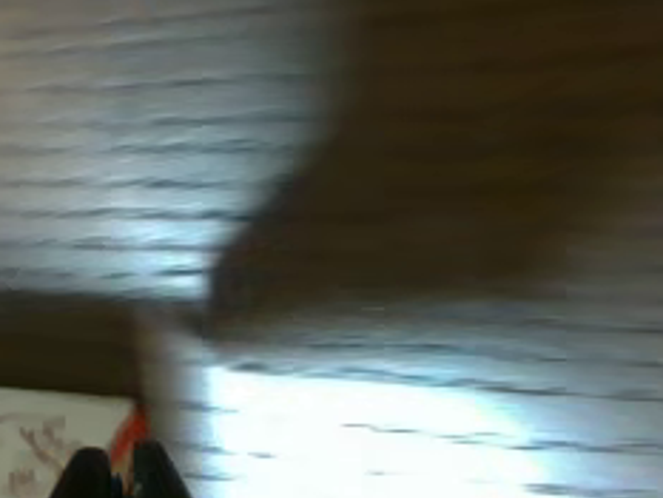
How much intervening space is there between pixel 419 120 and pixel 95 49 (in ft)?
0.118

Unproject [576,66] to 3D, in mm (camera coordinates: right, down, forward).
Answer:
(22, -17, 94)

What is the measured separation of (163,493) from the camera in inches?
3.16

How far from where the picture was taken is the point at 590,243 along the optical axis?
0.100 m

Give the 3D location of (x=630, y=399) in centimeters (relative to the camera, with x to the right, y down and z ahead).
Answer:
(2.9, 1.5, 10.5)

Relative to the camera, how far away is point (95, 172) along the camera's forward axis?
0.348ft

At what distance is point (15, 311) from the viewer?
4.51 inches

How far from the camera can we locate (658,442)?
0.107 m

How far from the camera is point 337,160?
0.101 m

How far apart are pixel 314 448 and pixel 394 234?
0.029 m

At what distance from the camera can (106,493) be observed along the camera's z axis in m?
0.081

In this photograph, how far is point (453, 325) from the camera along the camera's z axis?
0.105m

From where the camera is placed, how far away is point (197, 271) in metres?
0.108

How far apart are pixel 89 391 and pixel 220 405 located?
1.7 cm

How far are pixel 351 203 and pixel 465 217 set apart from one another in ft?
0.038

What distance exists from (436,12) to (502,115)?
1.2 centimetres

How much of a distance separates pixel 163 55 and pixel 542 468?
0.061m

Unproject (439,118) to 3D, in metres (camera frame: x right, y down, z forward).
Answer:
(0.010, -0.013, 0.098)
